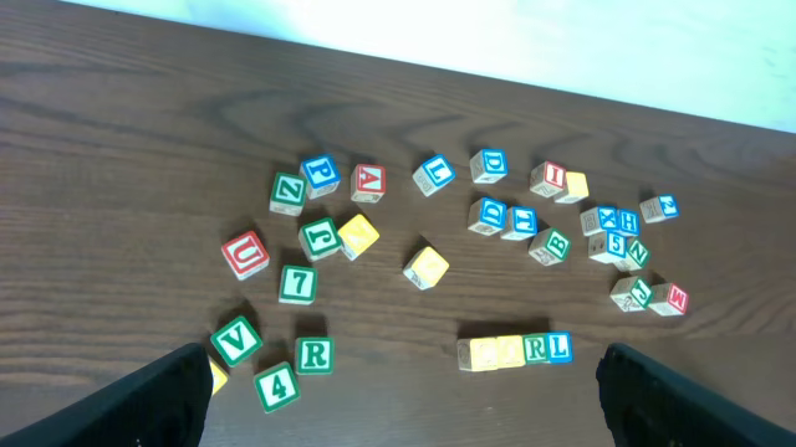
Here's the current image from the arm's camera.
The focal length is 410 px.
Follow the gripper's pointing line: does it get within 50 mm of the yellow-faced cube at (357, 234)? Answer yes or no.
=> No.
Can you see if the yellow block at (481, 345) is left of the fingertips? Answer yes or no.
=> No.
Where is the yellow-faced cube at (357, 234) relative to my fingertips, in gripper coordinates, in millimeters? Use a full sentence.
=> The TCP reaches the yellow-faced cube at (357, 234) after a tool-frame translation of 41 mm left, 107 mm down and 273 mm forward.
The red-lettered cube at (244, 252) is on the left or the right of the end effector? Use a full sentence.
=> Compared with the jaws, the red-lettered cube at (244, 252) is off to the left.
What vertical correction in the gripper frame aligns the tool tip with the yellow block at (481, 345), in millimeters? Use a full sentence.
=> The up/down offset of the yellow block at (481, 345) from the tool axis, in the gripper's frame, is 210 mm down.
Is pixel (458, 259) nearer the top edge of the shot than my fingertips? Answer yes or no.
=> Yes.
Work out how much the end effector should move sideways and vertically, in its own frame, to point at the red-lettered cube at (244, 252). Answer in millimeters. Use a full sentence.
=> To line the gripper up with the red-lettered cube at (244, 252) in its own frame, it should move 135 mm left and 104 mm down.
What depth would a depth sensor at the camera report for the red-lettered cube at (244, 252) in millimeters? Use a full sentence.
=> The distance between the camera and the red-lettered cube at (244, 252) comes out to 349 mm.
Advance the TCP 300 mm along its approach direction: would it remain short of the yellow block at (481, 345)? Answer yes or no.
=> No.
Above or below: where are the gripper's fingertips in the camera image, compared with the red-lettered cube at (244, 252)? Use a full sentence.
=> In the camera image, the gripper's fingertips are below the red-lettered cube at (244, 252).
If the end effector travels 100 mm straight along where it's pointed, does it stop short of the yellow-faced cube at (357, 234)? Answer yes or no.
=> Yes.
